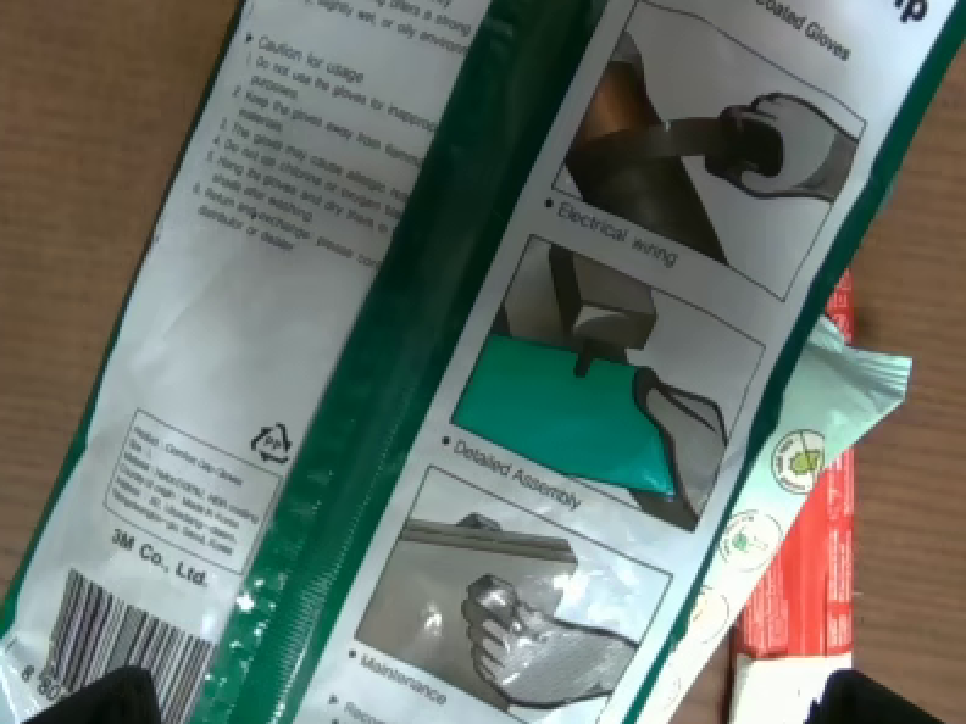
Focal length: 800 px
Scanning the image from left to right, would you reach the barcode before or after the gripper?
before
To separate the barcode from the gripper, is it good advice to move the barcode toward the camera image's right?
no
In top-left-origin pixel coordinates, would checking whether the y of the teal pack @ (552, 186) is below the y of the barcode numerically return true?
yes
